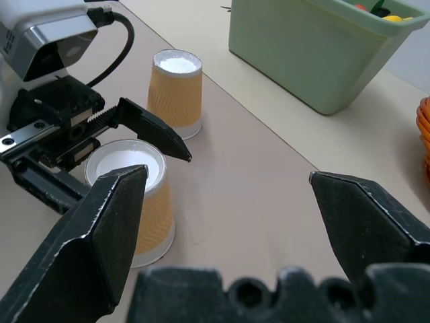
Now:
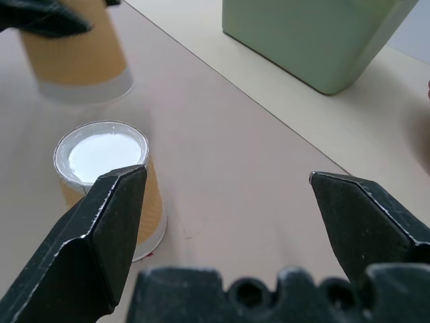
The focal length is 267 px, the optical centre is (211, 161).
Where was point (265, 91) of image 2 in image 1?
[267, 109]
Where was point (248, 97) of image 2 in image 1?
[251, 114]
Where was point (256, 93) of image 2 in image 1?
[259, 111]
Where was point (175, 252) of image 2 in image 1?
[183, 256]
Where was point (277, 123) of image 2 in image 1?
[277, 140]
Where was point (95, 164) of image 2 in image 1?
hidden
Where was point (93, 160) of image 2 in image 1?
hidden
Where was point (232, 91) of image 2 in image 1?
[237, 109]
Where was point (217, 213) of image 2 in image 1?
[221, 222]
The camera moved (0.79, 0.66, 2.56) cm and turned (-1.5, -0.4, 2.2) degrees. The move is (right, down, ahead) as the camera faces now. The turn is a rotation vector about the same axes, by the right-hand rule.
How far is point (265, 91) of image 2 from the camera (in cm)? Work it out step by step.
Same point in image 1: (267, 109)
Lens distortion: small
Without the rotation = (267, 109) rotated by (1.5, 0.4, -2.2) degrees = (267, 99)
Disparity in y = 99 - 91 = 8 px, too small to triangulate
Depth by eye: about 38.0 cm
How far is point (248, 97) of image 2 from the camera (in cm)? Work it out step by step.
Same point in image 1: (251, 114)
Lens distortion: small
Without the rotation = (251, 114) rotated by (1.5, 0.4, -2.2) degrees = (251, 105)
Disparity in y = 105 - 97 = 8 px, too small to triangulate
Depth by eye: about 36.5 cm
